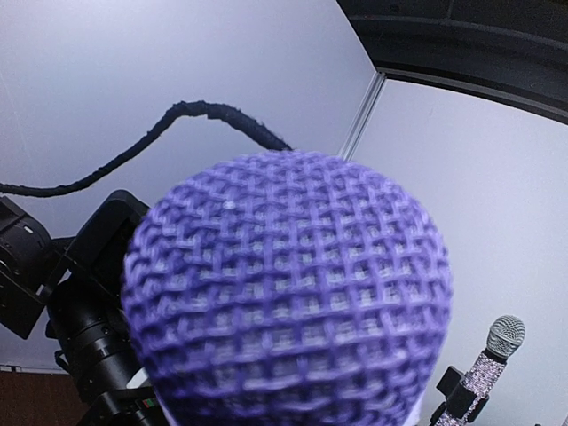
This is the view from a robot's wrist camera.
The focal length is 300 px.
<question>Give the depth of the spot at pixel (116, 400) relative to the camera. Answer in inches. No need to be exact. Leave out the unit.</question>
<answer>4</answer>
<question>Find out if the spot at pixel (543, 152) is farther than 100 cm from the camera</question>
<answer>no</answer>
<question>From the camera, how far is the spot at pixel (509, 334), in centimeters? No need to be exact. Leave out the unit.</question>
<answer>27</answer>
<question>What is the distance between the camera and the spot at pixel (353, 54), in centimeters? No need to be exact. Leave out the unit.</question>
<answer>73</answer>
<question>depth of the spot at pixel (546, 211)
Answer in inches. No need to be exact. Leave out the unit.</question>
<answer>20</answer>
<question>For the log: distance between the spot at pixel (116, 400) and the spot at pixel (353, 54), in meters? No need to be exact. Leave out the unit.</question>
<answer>0.85</answer>
